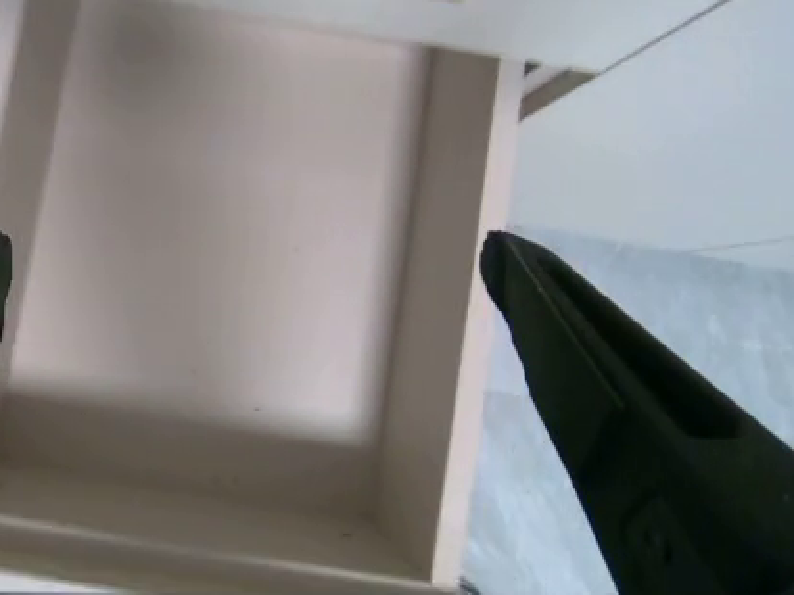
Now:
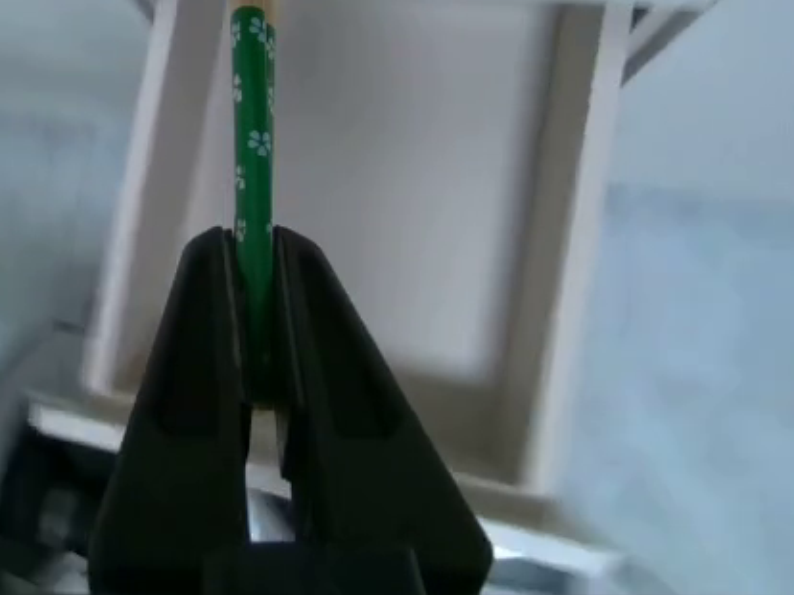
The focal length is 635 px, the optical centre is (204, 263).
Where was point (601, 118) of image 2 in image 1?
[492, 175]
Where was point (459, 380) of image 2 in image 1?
[336, 440]
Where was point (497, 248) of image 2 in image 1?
[372, 296]
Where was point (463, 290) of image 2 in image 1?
[338, 341]
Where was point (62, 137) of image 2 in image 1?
out of view
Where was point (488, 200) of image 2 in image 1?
[362, 245]
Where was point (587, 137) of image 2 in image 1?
[480, 194]
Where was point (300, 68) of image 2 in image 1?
[162, 89]
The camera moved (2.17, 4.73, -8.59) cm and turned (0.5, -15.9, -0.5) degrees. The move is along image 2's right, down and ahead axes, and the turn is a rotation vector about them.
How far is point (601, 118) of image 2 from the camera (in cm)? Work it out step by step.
In image 1: (492, 175)
Lens distortion: small
With the camera's turn undone = (492, 175) rotated by (-0.5, 15.9, 0.5) degrees = (743, 168)
Disparity in x = 743 − 601 = 142 px
Pixels from centre = 743 − 204 = 539 px
Depth = (focal length × move right − pixels from centre × move ahead) / disparity = (635 × 2.17 − 539 × (-8.59)) / 142 = (1377.95 − (-4630.01)) / 142 = 6007.96 / 142 = 42.3 cm
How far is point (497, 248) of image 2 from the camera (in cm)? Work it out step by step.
In image 1: (372, 296)
Lens distortion: small
With the camera's turn undone = (372, 296) rotated by (-0.5, 15.9, 0.5) degrees = (581, 309)
Disparity in x = 581 − 497 = 84 px
Pixels from centre = 581 − 204 = 377 px
Depth = (focal length × move right − pixels from centre × move ahead) / disparity = (635 × 2.17 − 377 × (-8.59)) / 84 = (1377.95 − (-3238.43)) / 84 = 4616.38 / 84 = 55.0 cm
